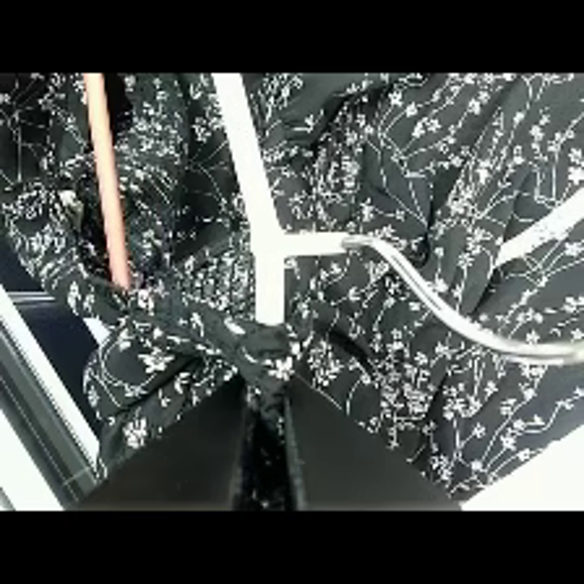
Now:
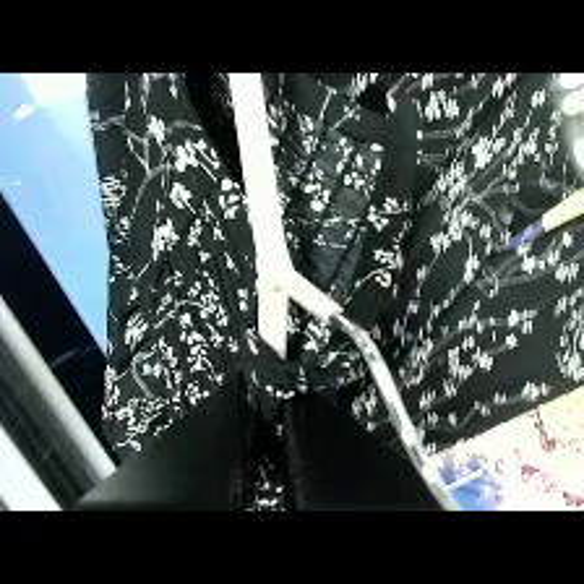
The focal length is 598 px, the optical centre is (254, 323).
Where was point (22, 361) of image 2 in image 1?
[56, 405]
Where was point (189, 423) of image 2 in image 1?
on the gripper
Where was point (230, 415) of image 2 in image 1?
on the gripper
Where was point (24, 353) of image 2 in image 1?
[59, 397]
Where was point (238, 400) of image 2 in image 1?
on the gripper
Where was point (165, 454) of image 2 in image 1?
on the gripper
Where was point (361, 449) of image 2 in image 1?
on the gripper
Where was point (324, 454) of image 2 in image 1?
on the gripper
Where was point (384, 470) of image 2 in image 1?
on the gripper
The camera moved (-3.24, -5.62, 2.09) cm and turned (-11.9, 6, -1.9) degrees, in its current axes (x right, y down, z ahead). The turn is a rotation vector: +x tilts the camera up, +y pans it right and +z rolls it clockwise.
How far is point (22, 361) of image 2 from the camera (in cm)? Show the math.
Same point in image 1: (56, 405)
Lens distortion: small
Corrected for the turn = (56, 405) rotated by (11.9, -6, 1.9) degrees = (-16, 273)
Disparity in y = 273 - 361 = -88 px
Pixels from centre = 273 - 323 = -50 px
Depth = (focal length × move down - pixels from centre × move ahead) / disparity = (598 × (-5.62) - (-50) × 2.09) / (-88) = (-3360.76 - (-104.5)) / (-88) = -3256.26 / (-88) = 37.0 cm
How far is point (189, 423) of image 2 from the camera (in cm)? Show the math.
Same point in image 1: it moves with the camera, so can't triangulate
Estimated depth ≈ 12.5 cm
